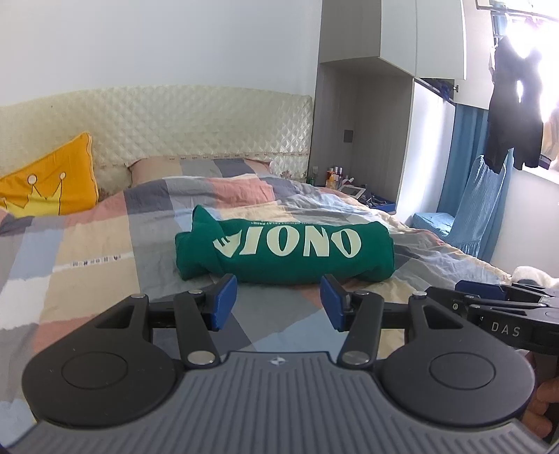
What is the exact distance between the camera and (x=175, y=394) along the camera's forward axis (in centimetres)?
4.6

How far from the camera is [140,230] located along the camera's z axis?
0.743m

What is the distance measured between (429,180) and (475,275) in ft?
4.378

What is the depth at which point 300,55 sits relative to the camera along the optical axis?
56.23 inches

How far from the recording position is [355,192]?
1.616m

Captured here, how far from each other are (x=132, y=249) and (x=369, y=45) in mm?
1403

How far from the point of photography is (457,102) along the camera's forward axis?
1.602 m

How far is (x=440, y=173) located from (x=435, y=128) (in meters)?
0.397

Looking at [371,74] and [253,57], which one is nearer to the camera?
[253,57]

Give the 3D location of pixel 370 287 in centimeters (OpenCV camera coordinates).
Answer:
(21.5, 16.0, 57.7)

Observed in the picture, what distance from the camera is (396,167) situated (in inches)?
60.00

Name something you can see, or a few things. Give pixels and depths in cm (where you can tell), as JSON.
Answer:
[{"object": "blue-covered chair", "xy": [472, 209], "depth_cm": 122.7}, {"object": "patchwork bedspread", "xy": [105, 244], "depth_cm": 64.3}, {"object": "quilted headboard", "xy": [196, 118], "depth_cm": 120.5}, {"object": "yellow crown pillow", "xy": [52, 181]}]

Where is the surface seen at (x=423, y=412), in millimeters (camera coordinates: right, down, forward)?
(30, 40, 37)

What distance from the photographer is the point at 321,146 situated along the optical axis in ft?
5.508

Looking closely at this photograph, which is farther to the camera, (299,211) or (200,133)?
(200,133)

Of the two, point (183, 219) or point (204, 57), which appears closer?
point (183, 219)

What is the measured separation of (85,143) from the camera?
890mm

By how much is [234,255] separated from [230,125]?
0.950m
